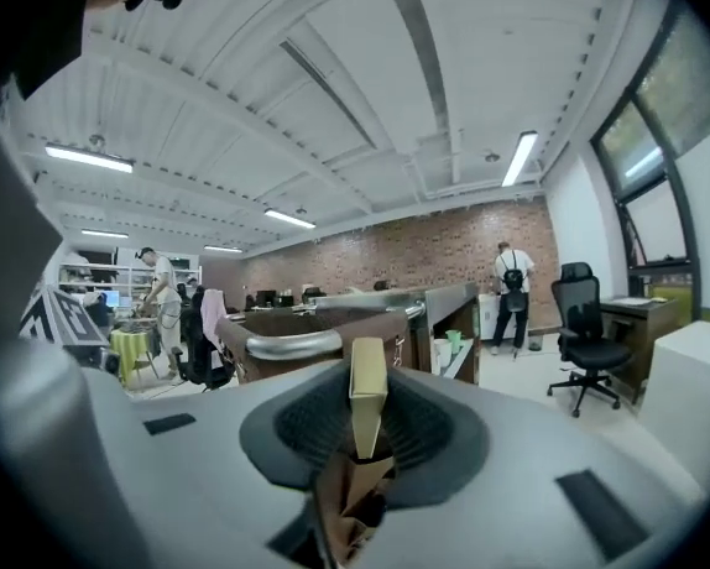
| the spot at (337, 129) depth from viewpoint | 175 cm |
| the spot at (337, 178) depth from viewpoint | 277 cm |
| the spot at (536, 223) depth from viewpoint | 231 cm |
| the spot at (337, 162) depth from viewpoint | 235 cm |
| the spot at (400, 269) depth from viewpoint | 377 cm |
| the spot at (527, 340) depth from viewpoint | 198 cm |
